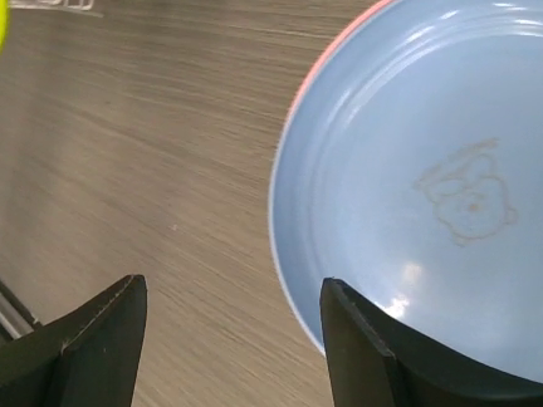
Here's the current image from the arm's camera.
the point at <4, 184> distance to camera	56.8cm
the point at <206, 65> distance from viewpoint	36.4cm
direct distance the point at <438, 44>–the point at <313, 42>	8.6cm
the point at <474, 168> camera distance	23.5cm
